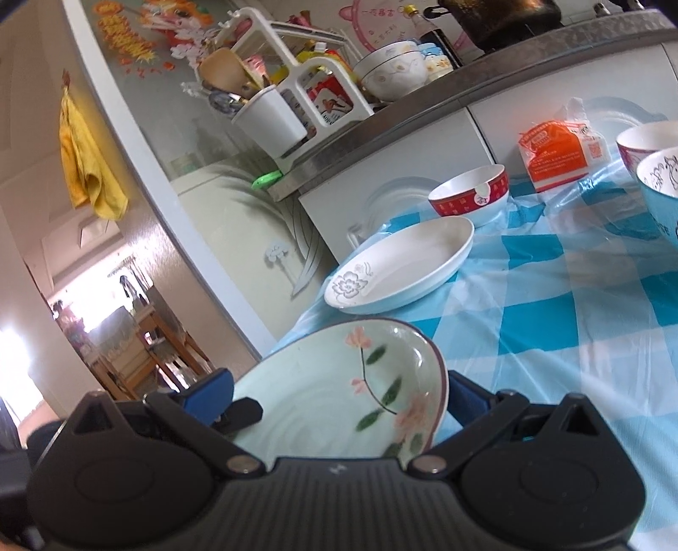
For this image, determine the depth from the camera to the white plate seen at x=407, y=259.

14 in.

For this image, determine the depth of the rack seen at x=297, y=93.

18 in.

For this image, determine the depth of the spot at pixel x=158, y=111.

19 in.

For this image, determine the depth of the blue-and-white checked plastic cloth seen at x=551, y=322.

6 in.

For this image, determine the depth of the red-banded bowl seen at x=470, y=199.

12 in.

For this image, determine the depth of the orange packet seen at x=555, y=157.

11 in.

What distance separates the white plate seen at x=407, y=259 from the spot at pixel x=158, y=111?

22 in.

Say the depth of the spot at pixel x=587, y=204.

9 in.

